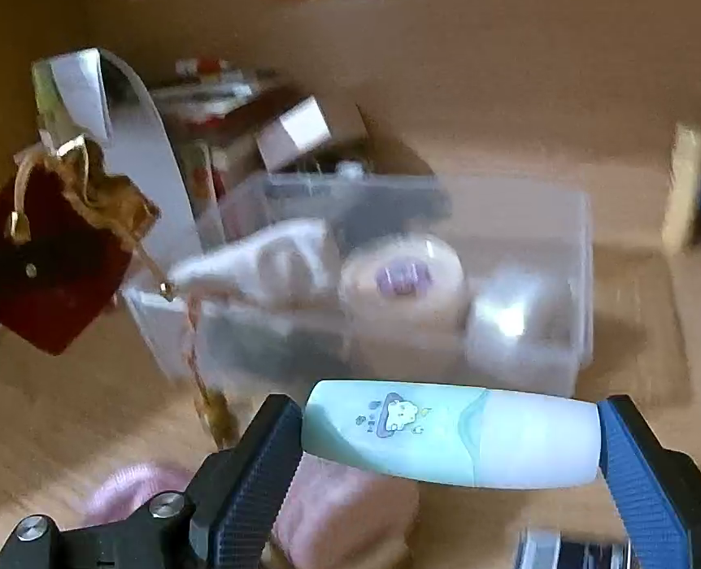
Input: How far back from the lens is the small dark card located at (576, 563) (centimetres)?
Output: 17.1 cm.
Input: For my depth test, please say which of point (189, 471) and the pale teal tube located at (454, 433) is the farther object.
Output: Point (189, 471).
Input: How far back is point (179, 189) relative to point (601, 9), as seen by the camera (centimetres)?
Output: 9.4 cm.
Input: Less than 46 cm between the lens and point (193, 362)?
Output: Yes.
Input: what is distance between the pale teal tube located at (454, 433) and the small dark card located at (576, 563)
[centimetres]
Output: 12.6 cm.
